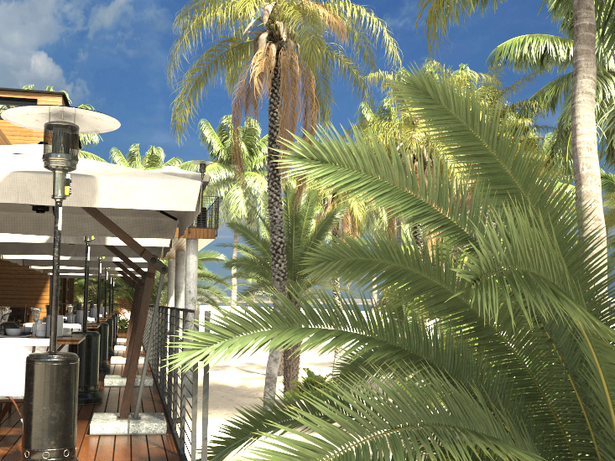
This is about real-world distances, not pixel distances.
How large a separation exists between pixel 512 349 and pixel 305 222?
664 inches

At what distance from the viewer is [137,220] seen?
24.1 ft

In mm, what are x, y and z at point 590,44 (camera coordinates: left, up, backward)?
(-4253, 2809, -11405)

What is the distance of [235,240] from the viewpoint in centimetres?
5141

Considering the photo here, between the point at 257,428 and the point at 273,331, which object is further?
the point at 257,428

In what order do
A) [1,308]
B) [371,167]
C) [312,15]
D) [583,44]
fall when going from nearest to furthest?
[371,167]
[1,308]
[583,44]
[312,15]

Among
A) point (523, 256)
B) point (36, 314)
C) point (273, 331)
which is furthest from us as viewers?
point (36, 314)

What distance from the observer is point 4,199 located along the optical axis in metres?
4.80

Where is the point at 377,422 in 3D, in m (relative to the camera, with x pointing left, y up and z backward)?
(-0.28, -0.77, -2.97)

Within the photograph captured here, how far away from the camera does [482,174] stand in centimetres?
460

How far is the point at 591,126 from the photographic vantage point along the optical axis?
11134mm

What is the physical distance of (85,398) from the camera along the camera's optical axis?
733 centimetres

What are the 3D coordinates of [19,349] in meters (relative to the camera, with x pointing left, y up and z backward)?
(1.88, -0.78, -4.78)

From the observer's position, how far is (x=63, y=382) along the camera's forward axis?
424 centimetres

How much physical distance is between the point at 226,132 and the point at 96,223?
45.8 meters

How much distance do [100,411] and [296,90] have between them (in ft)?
43.5

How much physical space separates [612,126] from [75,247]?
70.9 feet

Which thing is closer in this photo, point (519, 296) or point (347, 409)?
point (519, 296)

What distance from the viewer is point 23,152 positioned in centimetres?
572

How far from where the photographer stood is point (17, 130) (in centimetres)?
2123

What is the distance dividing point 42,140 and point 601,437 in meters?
20.2

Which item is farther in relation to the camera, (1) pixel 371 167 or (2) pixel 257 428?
(2) pixel 257 428

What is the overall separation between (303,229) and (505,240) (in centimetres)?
1931
